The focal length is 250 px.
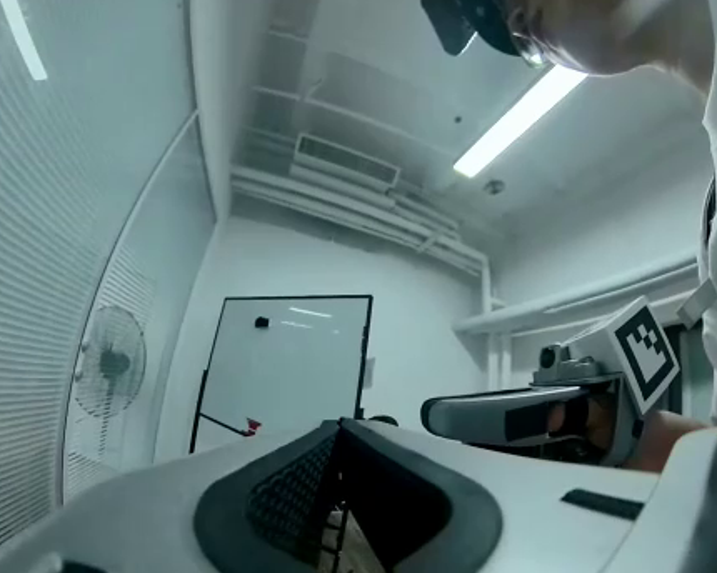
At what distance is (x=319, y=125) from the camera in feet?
6.523

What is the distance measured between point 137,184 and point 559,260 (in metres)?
3.118

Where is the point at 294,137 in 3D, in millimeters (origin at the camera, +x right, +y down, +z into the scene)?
(-565, -1389, 2065)

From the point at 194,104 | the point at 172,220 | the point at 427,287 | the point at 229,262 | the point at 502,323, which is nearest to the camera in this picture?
the point at 194,104

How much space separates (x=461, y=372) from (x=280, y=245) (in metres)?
2.325

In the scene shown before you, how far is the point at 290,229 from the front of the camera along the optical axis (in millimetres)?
2360

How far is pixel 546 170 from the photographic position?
1.991 metres

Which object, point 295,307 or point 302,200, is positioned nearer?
point 295,307

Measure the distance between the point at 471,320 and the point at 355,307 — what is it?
1.781 meters

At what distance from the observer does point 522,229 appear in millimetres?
2614

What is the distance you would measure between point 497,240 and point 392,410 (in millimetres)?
2283

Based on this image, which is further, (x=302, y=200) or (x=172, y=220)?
(x=302, y=200)

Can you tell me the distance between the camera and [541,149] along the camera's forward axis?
181.0cm

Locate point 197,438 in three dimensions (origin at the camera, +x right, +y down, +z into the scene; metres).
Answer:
(-1.232, 1.198, 1.509)

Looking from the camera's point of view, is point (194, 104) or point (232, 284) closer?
point (194, 104)

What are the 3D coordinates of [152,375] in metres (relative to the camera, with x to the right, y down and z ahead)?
(-1.211, 0.529, 1.136)

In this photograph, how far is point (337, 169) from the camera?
1915mm

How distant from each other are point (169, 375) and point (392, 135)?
8.659ft

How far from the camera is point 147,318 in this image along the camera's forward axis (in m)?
1.002

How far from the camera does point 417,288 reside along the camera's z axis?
2723 mm

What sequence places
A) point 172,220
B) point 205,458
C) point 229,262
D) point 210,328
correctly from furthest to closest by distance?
point 229,262, point 210,328, point 172,220, point 205,458

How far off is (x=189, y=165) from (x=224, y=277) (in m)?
1.071

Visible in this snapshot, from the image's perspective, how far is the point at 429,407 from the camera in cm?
16.9
